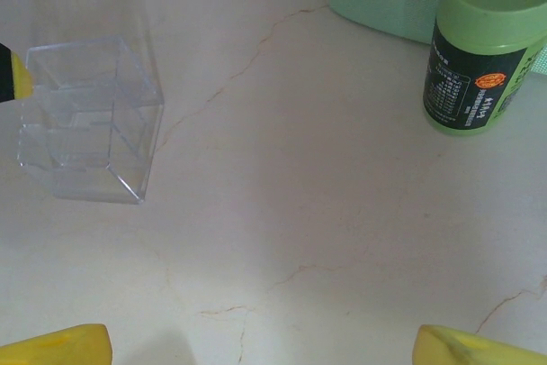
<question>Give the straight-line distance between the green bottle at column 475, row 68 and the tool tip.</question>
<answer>about 16.0 centimetres</answer>
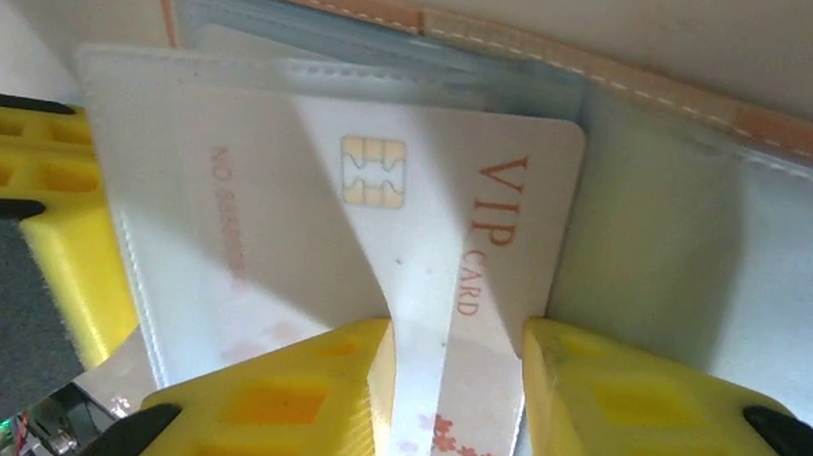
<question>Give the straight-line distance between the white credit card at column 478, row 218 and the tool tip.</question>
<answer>about 2.5 centimetres</answer>
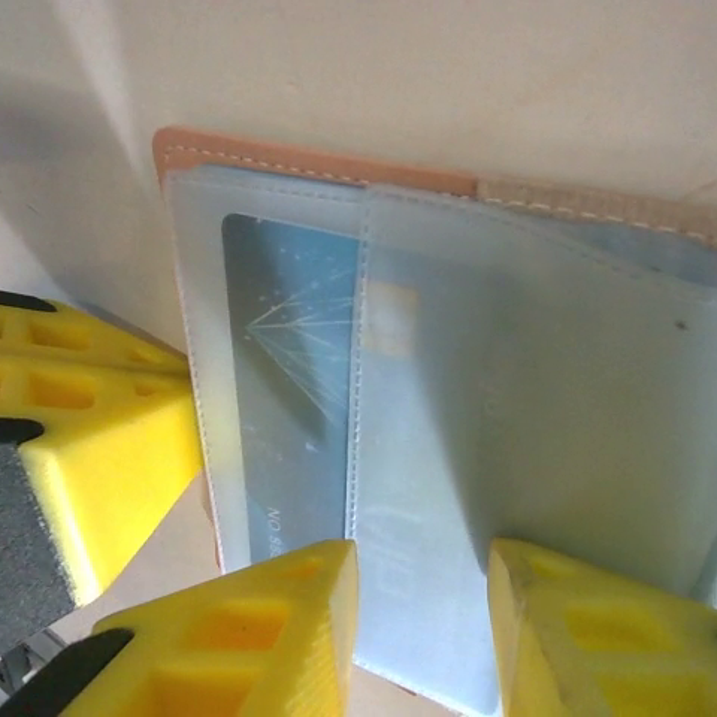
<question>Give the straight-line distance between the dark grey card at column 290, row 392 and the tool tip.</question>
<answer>about 3.7 centimetres</answer>
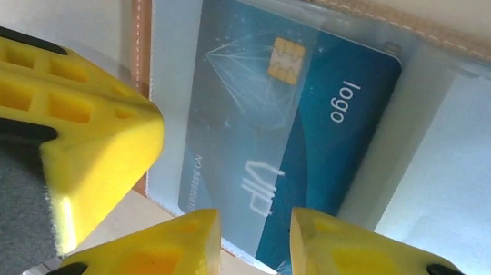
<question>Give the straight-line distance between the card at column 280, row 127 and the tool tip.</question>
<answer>about 2.8 centimetres</answer>
